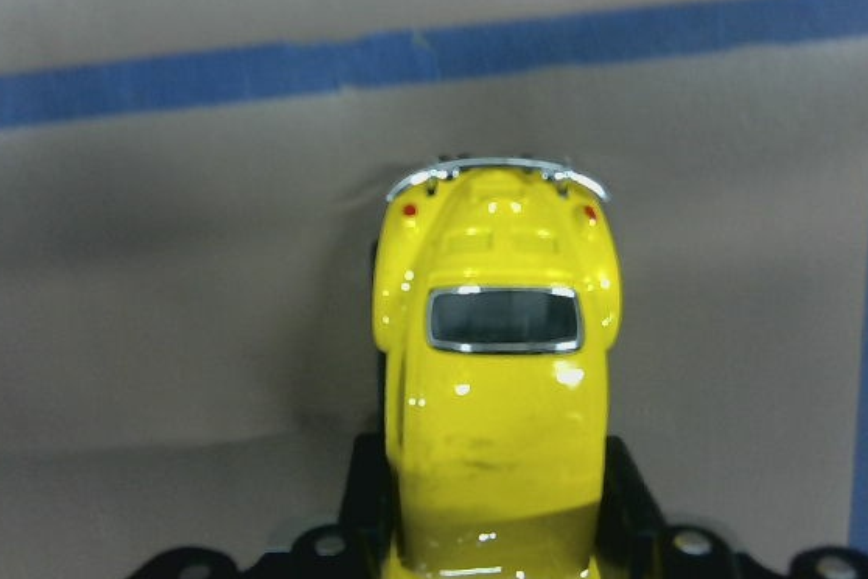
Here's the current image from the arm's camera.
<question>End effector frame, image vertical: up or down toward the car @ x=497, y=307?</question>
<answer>The gripper should go up.</answer>
